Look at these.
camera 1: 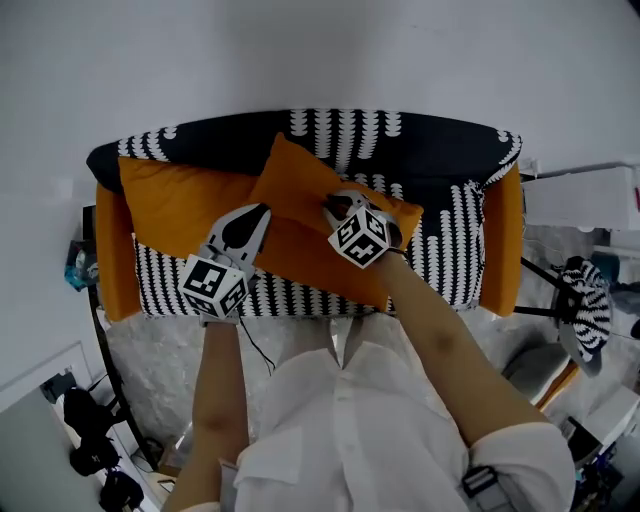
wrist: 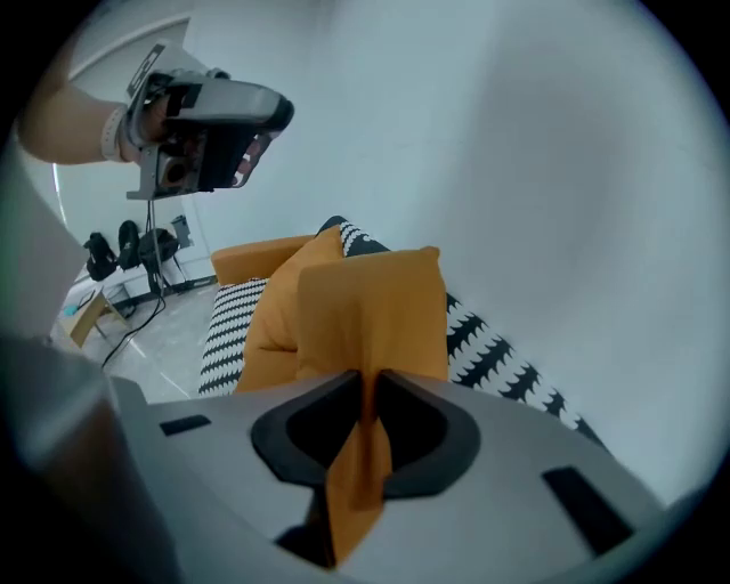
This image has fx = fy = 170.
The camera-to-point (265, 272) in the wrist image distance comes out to 0.82 metres.
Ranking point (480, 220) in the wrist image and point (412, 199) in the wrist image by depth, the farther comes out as point (412, 199) in the wrist image.
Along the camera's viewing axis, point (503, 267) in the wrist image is 0.24 metres out.
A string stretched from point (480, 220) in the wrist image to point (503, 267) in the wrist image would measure 0.09 metres.
